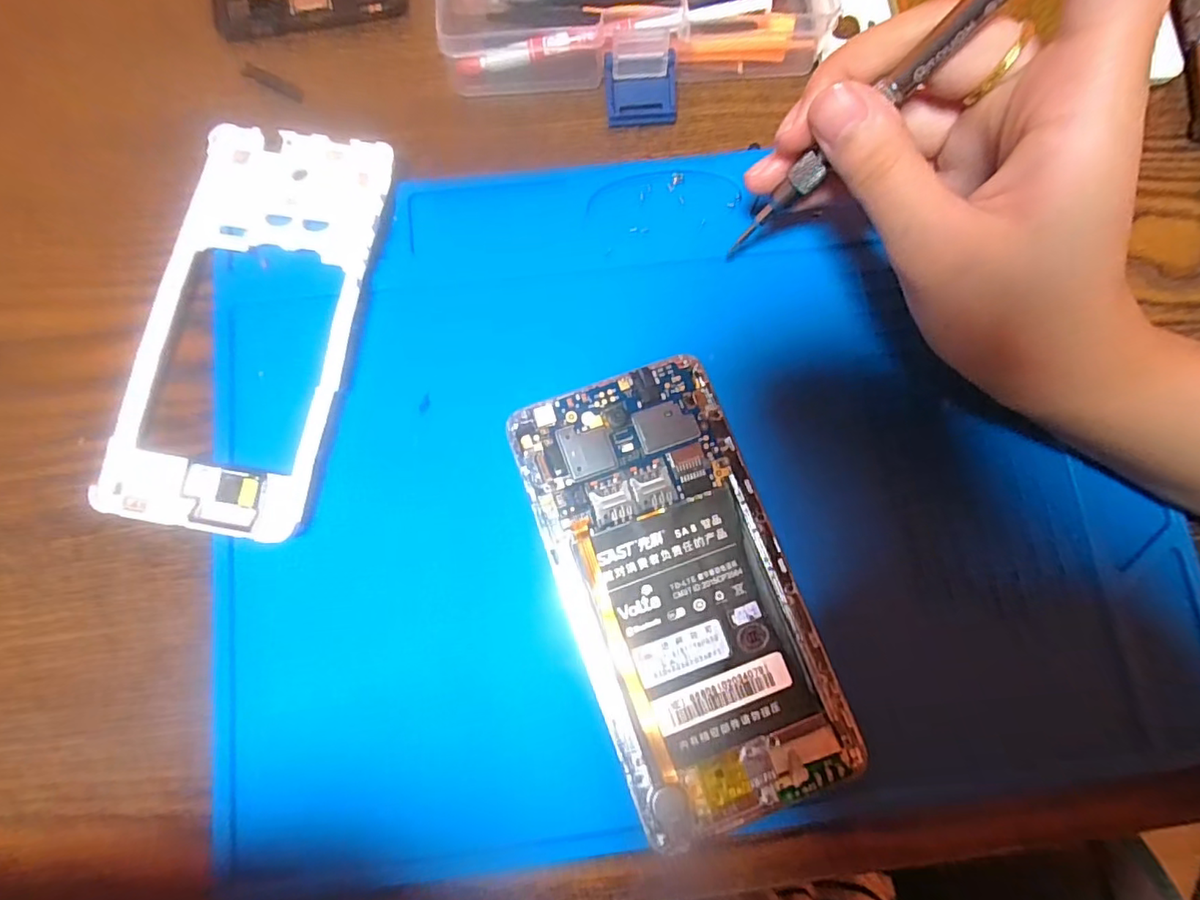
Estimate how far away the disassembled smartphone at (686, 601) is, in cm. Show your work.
Edges: (604, 380), (762, 816)
Physical size across the line of sight ≈ 14.9 cm
Size in pixels = √((762 - 604)² + (816 - 380)²) = 464 px
Focal length ≈ 570 px
Depth = focal length · physical size / size in pixels = 570 · 14.9 / 464 = 18.3 cm
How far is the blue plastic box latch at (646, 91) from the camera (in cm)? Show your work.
Edges: (669, 52), (669, 124)
Physical size across the line of sight ≈ 2.8 cm
Size in pixels = 124 - 52 = 72 px
Depth = focal length · physical size / size in pixels = 570 · 2.8 / 72 = 22.2 cm
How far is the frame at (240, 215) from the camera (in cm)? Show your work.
Edges: (300, 133), (189, 529)
Physical size across the line of sight ≈ 14.1 cm
Size in pixels = √((300 - 189)² + (529 - 133)²) = 411 px
Depth = focal length · physical size / size in pixels = 570 · 14.1 / 411 = 19.6 cm
